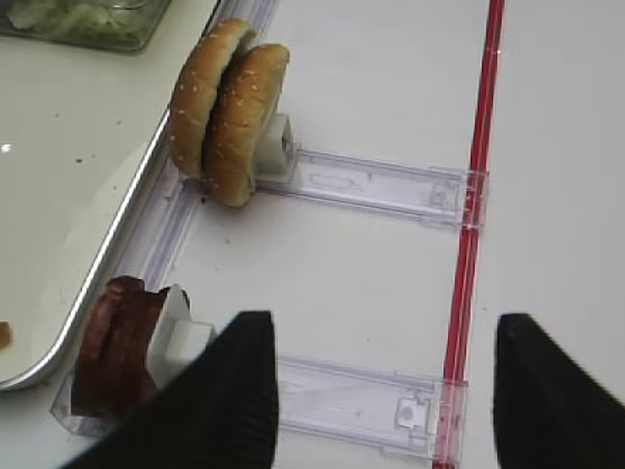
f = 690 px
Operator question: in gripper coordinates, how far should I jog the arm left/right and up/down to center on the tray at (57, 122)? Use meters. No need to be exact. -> To center the tray at (57, 122) on the tool axis, the gripper moves 0.20 meters to the left and 0.05 meters down.
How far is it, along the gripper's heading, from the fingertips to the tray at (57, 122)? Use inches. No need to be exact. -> 12 inches or so.
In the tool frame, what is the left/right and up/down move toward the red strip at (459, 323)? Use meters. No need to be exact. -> You'd move 0.04 meters to the right and 0.13 meters down.
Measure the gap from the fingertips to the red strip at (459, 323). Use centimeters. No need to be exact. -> About 25 centimeters straight-line.
